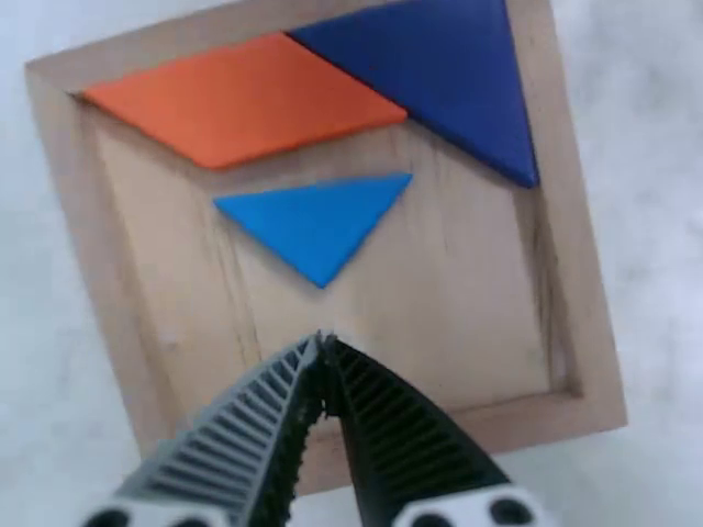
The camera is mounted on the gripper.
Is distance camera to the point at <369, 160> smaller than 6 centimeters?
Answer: No
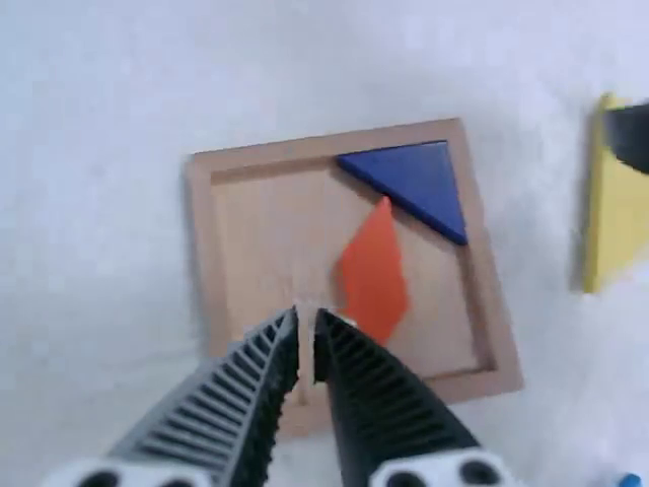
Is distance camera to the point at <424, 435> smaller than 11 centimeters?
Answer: Yes
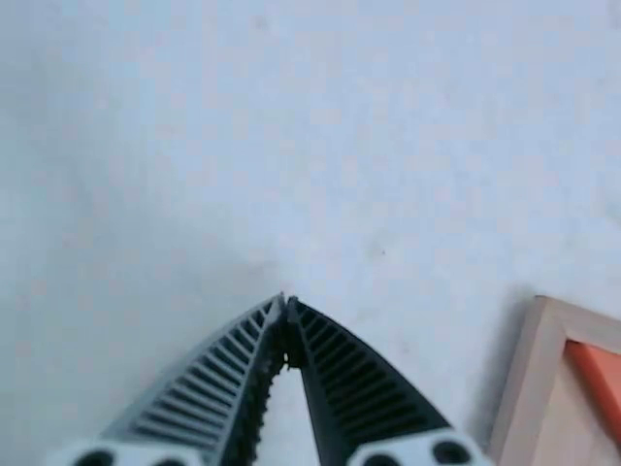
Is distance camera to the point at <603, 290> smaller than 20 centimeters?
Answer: Yes
